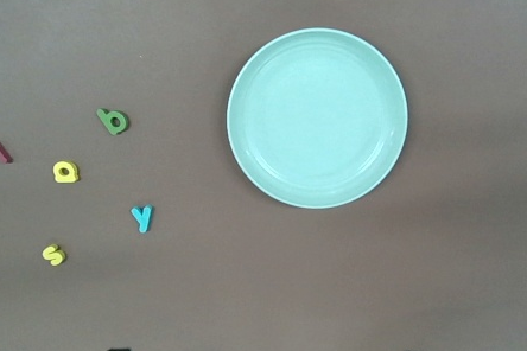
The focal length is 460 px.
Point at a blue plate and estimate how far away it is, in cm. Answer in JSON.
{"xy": [316, 104], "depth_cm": 52.0}
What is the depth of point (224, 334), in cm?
61.8
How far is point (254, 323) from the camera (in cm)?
61.3
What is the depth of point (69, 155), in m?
0.536
